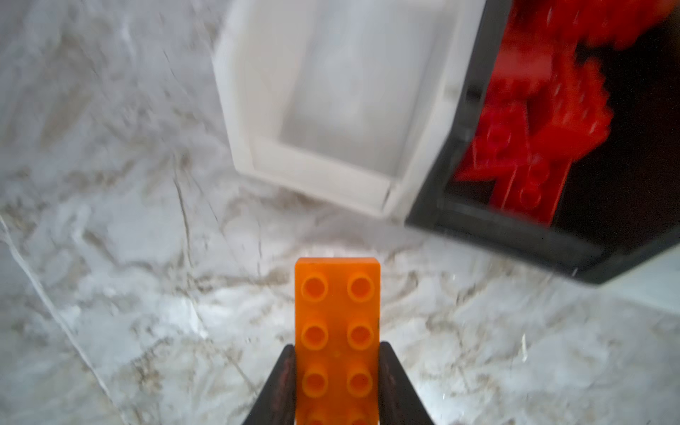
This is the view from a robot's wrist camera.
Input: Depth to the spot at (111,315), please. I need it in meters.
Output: 0.196 meters
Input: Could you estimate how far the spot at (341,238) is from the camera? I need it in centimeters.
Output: 18.7 centimeters
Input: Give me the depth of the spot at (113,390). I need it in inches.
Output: 7.5 inches
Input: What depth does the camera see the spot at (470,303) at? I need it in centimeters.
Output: 17.7 centimeters
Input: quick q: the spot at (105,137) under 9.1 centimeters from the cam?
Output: No
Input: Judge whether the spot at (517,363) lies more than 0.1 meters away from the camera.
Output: Yes
